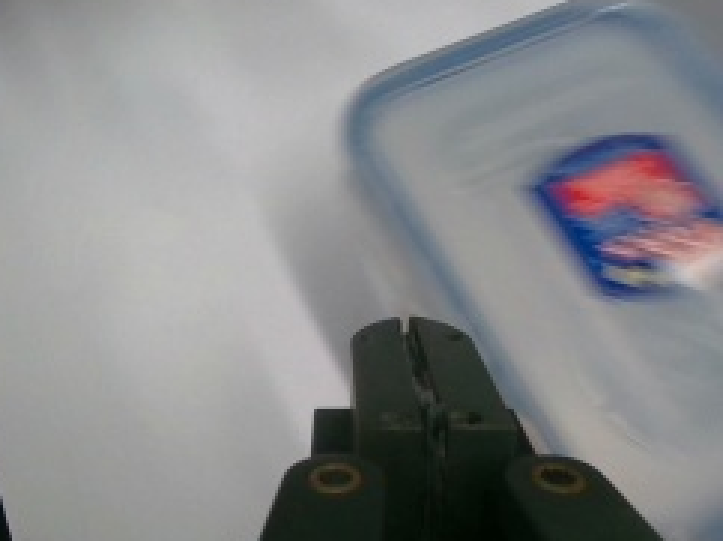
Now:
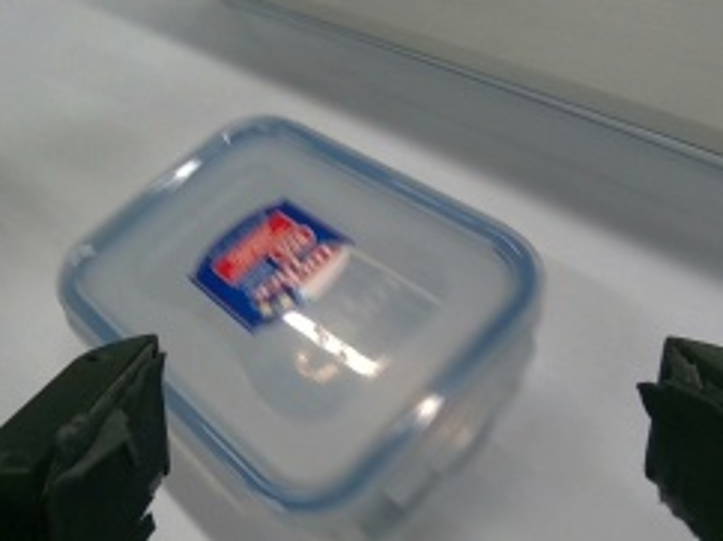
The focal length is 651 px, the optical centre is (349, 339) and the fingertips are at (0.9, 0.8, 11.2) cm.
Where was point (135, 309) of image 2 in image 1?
[441, 197]
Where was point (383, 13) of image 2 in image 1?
out of view
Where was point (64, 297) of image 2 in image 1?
[346, 140]
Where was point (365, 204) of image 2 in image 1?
out of view
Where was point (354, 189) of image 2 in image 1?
out of view
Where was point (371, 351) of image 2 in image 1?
out of view
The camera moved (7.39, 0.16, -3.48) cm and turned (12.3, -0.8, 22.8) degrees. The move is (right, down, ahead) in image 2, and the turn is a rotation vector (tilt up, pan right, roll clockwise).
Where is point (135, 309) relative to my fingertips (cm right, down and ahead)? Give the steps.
Match in image 1: (441, 197)
Lens distortion: small
Corrected for the turn = (441, 197) rotated by (-12.3, 0.8, -22.8) degrees = (414, 310)
Parallax in x = 414 - 135 = 279 px
Pixels from centre = 414 - 349 = 65 px
Depth = (focal length * move right - pixels from centre * move ahead) / parallax = (651 * 7.39 - 65 * (-3.48)) / 279 = (4810.89 - (-226.2)) / 279 = 5037.09 / 279 = 18.1 cm
Right of the camera = (x - centre x) * depth / focal length = (135 - 349) * 18.1 / 651 = -5.9 cm
Down from the camera = (y - centre y) * depth / focal length = (309 - 339) * 18.1 / 651 = -0.8 cm
Offset = (right, down, depth) - fingertips = (-5.9, -0.8, 18.1) - (0.9, 0.8, 11.2) = (-6.8, -1.6, 6.9) cm
Between the fingers? no
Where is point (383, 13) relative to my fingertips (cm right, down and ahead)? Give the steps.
Match in image 1: out of view, so can't triangulate
Estimated depth ≈ 29.6 cm
Right of the camera = (x - centre x) * depth / focal length = (383 - 349) * 29.6 / 651 = 1.5 cm
Down from the camera = (y - centre y) * depth / focal length = (13 - 339) * 29.6 / 651 = -14.8 cm
Offset = (right, down, depth) - fingertips = (1.5, -14.8, 29.6) - (0.9, 0.8, 11.2) = (0.6, -15.6, 18.4) cm
Between the fingers? no
